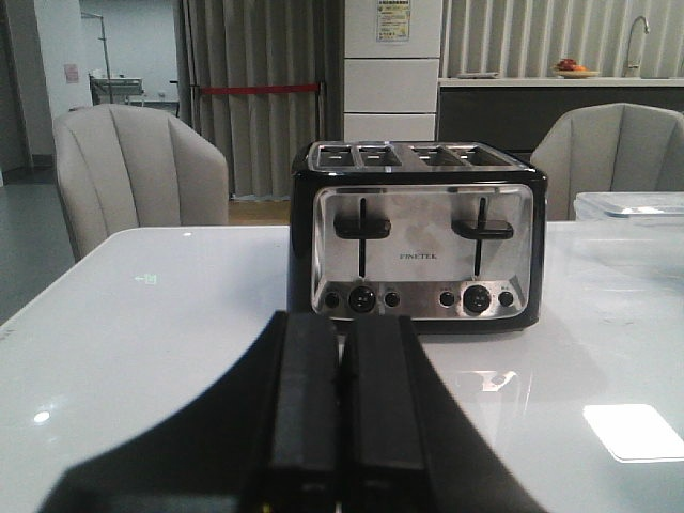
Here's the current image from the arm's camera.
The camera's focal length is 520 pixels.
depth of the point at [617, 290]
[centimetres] 66.9 centimetres
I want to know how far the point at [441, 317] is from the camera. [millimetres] 524 millimetres
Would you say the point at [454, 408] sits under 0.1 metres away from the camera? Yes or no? Yes
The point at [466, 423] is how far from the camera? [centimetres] 8.1 centimetres
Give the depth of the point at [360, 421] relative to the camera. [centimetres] 8.0 centimetres
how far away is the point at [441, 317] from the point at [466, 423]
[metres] 0.453 metres
